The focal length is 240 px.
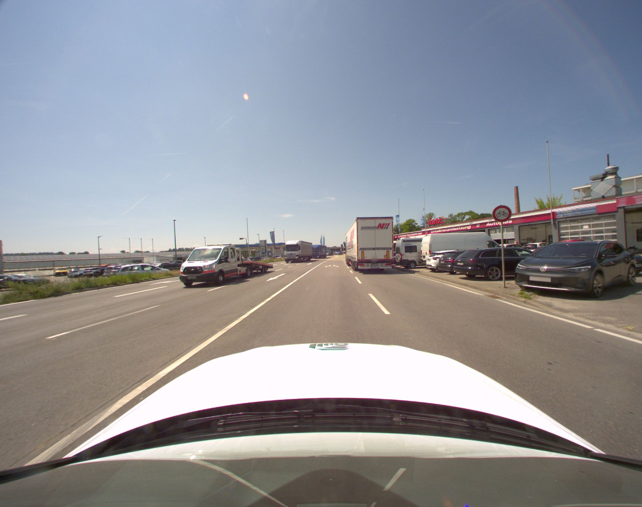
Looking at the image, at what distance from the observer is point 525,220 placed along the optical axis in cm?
2841

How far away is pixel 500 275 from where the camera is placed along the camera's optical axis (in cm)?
1049

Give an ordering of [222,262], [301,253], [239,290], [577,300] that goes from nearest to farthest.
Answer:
[577,300] < [239,290] < [222,262] < [301,253]

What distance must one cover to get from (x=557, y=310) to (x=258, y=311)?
749 cm

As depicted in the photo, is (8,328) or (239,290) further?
(239,290)

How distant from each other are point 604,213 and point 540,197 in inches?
1064

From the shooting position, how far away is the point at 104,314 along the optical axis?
6.76 m

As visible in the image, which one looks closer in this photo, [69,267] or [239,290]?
[239,290]

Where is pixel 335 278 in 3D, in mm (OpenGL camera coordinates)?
(588, -1576, -14469)

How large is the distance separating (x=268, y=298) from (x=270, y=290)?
6.81ft

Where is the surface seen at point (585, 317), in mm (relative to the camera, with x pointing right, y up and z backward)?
(5698, -1407, -5259)

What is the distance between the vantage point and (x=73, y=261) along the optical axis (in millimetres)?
71419

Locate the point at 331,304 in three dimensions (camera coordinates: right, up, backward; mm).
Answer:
(181, -1522, -7028)

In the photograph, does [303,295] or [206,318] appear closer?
[206,318]

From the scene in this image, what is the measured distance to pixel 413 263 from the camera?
818 inches

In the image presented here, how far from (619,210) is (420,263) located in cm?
1850

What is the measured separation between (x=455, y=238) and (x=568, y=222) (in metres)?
16.7

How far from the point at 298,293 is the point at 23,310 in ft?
29.8

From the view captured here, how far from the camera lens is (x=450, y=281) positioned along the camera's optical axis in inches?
437

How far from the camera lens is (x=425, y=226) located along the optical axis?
4299cm

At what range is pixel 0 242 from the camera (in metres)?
42.4

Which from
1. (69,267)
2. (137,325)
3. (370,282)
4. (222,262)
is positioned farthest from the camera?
(69,267)

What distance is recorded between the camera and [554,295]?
7494 millimetres
